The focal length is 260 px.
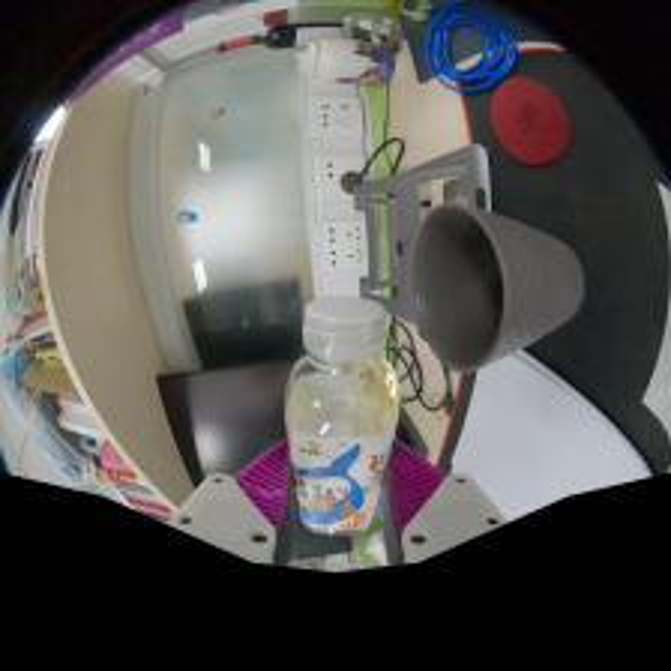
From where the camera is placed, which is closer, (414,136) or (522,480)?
(522,480)

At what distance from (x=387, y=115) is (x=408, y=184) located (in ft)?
0.66

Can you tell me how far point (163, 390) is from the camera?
40.4 cm

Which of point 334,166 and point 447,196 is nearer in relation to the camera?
point 447,196

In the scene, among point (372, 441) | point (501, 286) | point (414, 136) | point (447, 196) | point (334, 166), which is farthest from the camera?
point (334, 166)

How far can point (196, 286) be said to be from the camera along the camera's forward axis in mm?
425

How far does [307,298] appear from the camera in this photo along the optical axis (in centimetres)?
47.9

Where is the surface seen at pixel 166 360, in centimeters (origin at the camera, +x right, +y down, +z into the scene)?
(-34.8, 5.5, 44.9)

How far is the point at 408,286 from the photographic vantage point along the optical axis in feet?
1.00

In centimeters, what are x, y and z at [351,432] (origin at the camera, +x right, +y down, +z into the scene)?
(0.6, 3.8, 9.6)

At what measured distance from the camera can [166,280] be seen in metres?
0.39

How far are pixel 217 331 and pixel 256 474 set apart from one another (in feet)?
1.40

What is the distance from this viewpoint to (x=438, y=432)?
363 mm

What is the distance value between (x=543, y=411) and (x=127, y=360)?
53.3 centimetres

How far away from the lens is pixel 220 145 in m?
0.32

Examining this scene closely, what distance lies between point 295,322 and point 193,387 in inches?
9.08

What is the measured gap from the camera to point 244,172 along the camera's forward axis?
357 millimetres

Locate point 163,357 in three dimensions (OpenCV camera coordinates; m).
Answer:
(-0.350, 0.048, 0.441)

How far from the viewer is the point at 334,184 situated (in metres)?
0.36

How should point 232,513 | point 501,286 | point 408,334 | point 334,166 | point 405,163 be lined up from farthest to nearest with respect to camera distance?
point 408,334
point 334,166
point 405,163
point 501,286
point 232,513

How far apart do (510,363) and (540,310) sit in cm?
13.1

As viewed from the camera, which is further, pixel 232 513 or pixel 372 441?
pixel 372 441

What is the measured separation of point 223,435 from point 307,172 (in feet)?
1.60
